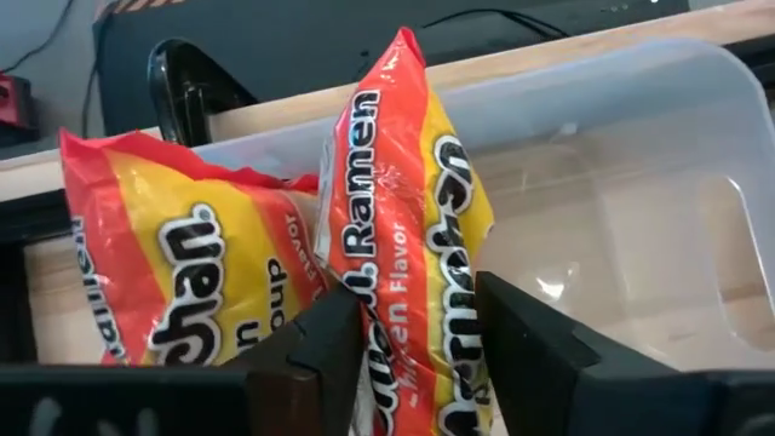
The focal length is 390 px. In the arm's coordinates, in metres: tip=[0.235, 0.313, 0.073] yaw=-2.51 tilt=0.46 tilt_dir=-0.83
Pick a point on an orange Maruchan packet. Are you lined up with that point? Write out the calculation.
Orange Maruchan packet: at (406, 230)
Spot straight below the gripper: (426, 290)
Gap right in the image ≈ -0.005 m
Gap up in the image ≈ 0.015 m
Image right, in the arm's axes = (cos(yaw), sin(yaw)) = (cos(-2.51), sin(-2.51)) = (-0.807, -0.590)
Image up, in the arm's axes = (-sin(yaw), cos(yaw)) = (0.590, -0.807)
Move = gap right × image right + gap up × image up = -0.005 × (-0.807, -0.590) + 0.015 × (0.590, -0.807) = (0.013, -0.009) m
New position = tip + move = (0.235, 0.313) + (0.013, -0.009) = (0.248, 0.304) m
Length of the move = √(0.013² + (-0.009)²) = 0.016 m
Lined up (within 0.02 m)? 0.016 < 0.02, so yes
